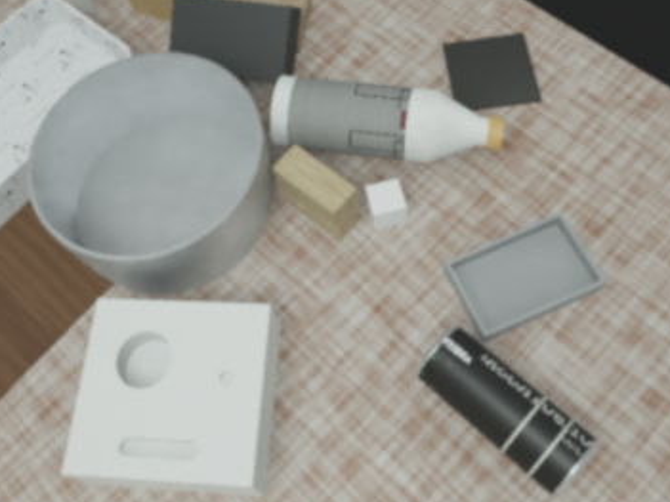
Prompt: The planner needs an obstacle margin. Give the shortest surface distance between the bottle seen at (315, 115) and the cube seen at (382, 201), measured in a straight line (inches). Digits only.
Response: 1

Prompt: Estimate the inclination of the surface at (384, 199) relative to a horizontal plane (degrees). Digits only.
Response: 0

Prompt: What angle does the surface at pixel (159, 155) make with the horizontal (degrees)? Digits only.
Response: 0

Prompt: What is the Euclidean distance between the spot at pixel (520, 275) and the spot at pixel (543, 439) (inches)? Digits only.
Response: 6

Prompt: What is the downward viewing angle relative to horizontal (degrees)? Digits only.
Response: 66

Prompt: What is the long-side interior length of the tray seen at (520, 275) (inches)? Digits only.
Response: 4

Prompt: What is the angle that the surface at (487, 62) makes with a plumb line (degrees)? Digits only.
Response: 90

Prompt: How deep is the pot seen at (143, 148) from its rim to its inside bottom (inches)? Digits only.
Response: 4

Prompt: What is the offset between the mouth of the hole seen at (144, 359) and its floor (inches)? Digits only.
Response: 1

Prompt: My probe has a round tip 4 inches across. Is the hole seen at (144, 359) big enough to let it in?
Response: no

